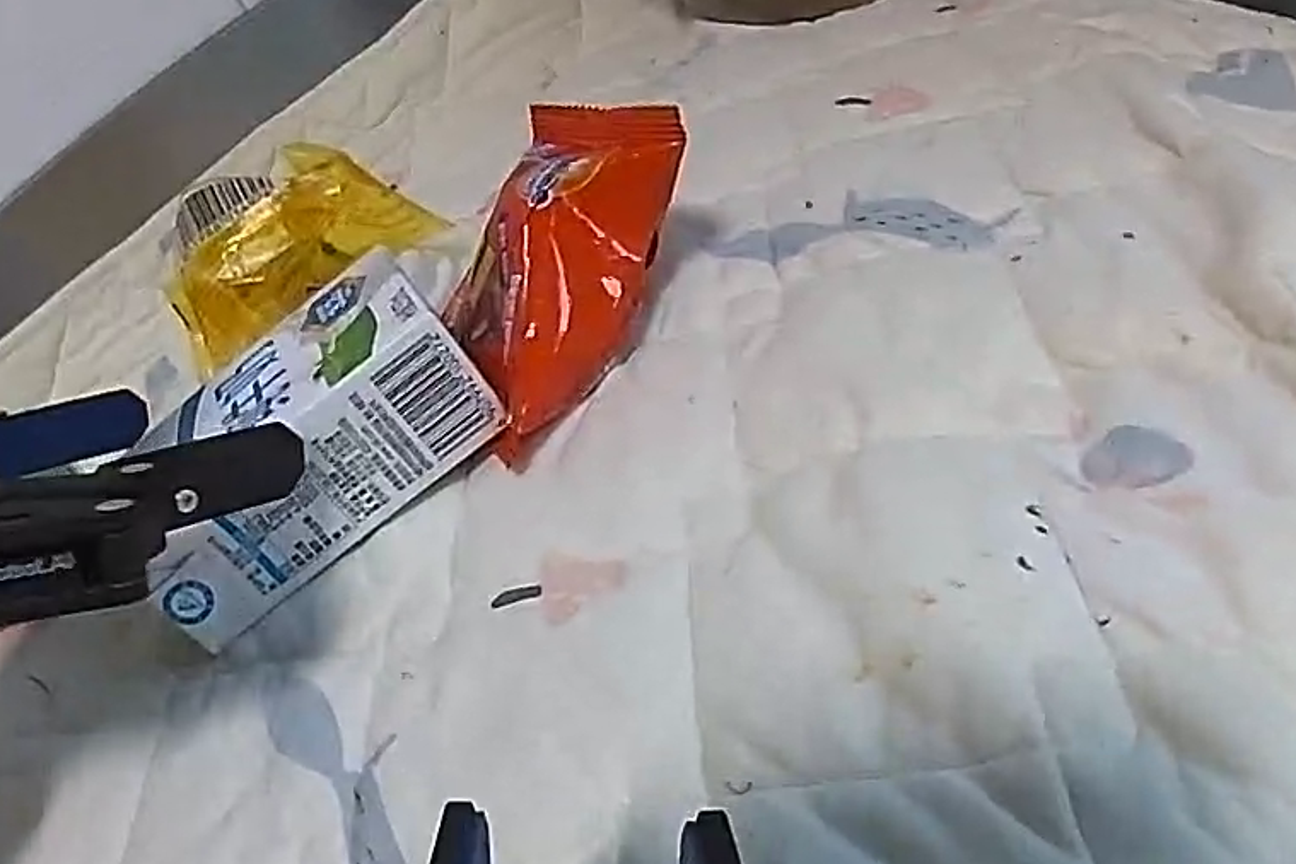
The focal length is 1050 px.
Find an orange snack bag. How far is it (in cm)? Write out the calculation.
Location: (554, 291)
Endpoints: (483, 239), (641, 307)
Size in the image = √((641 − 483)² + (307 − 239)²) = 172 px
Actual size ≈ 4.7 cm
Distance = focal length × actual size / size in the image = 1050 × 4.7 / 172 = 28.7 cm
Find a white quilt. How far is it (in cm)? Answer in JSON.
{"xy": [1151, 453], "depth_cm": 17.8}
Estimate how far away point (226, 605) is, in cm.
27.2
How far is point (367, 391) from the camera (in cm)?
26.0
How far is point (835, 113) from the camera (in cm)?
32.9
